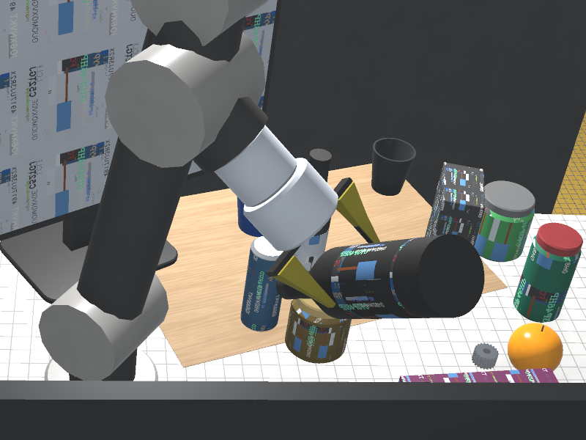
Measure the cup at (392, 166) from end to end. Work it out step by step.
Actual size ≈ 9.7 cm
Edges: (392, 195), (394, 138)
Apparent size = √((394 - 392)² + (195 - 138)²) = 57 px
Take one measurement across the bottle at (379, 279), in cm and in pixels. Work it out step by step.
Actual size ≈ 7.4 cm
Edges: (378, 242), (382, 318)
Apparent size = √((382 - 378)² + (318 - 242)²) = 76 px
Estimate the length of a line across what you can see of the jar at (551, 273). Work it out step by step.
Actual size ≈ 7.0 cm
Edges: (524, 264), (571, 280)
Apparent size = √((571 - 524)² + (280 - 264)²) = 50 px
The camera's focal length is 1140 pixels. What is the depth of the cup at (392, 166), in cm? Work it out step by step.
Distance = focal length · actual size / apparent size = 1140 · 9.7 / 57 = 194.0 cm
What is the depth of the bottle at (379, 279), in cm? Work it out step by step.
Distance = focal length · actual size / apparent size = 1140 · 7.4 / 76 = 111.0 cm
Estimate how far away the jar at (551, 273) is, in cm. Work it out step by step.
Distance = focal length · actual size / apparent size = 1140 · 7.0 / 50 = 159.6 cm
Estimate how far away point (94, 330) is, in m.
1.302
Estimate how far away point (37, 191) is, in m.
1.536
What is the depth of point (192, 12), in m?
1.026
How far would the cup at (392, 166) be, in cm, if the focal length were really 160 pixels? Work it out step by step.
Distance = focal length · actual size / apparent size = 160 · 9.7 / 57 = 27.2 cm
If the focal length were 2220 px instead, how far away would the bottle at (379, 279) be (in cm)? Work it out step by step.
Distance = focal length · actual size / apparent size = 2220 · 7.4 / 76 = 216.2 cm
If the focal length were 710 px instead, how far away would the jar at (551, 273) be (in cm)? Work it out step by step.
Distance = focal length · actual size / apparent size = 710 · 7.0 / 50 = 99.4 cm
